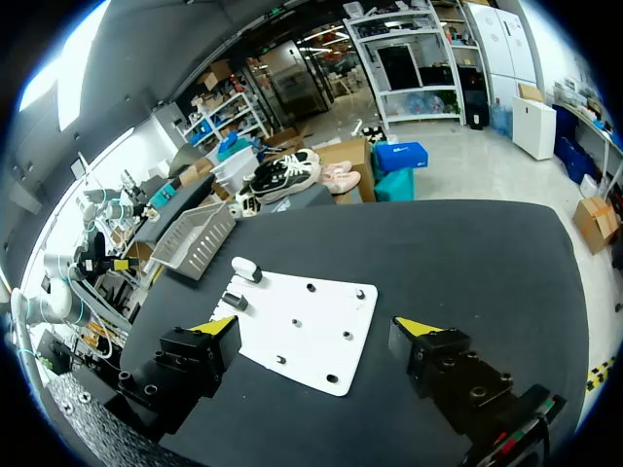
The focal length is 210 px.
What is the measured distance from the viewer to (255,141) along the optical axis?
297.9 cm

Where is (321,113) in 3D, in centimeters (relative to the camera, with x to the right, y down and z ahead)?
(14.0, -314.9, 421.2)

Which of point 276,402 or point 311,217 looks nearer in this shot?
point 276,402

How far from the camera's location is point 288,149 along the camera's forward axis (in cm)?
244.6

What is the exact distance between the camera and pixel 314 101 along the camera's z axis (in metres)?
3.944

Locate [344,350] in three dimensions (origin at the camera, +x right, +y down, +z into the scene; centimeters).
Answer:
(3.6, 13.5, 23.4)

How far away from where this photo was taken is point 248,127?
3.135 meters

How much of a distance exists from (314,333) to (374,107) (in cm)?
430.7

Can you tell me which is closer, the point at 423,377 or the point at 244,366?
the point at 423,377

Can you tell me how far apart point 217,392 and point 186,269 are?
318mm

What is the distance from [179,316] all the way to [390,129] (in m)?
3.069

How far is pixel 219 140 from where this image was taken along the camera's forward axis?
352.2 centimetres

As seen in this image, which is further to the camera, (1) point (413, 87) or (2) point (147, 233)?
(1) point (413, 87)

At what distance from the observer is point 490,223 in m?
0.258

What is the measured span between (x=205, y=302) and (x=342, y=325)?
0.329m

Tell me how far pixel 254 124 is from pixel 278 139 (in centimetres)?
95.7

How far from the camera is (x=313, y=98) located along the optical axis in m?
3.888

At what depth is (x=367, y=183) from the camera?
111.0 centimetres

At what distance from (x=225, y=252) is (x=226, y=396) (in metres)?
0.367

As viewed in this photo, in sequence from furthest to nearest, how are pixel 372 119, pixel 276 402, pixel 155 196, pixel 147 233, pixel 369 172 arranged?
pixel 372 119, pixel 155 196, pixel 147 233, pixel 369 172, pixel 276 402

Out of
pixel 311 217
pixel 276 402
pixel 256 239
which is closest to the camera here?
pixel 276 402

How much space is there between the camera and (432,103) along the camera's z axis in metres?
1.995

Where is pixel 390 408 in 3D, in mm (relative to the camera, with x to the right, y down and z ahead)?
(85, 187, 167)
